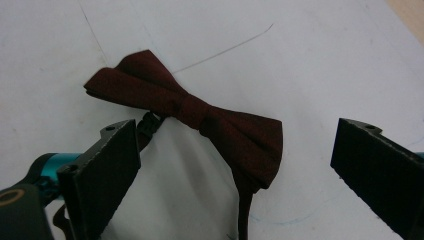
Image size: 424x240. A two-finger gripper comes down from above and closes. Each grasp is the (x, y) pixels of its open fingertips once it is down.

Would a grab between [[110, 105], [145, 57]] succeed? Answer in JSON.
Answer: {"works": false, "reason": "too_narrow"}

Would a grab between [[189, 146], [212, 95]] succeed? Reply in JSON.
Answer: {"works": true}

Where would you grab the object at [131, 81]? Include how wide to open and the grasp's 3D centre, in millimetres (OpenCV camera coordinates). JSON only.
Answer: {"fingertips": [[178, 143], [209, 91]], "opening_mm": 43, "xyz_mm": [-12, -2, 149]}

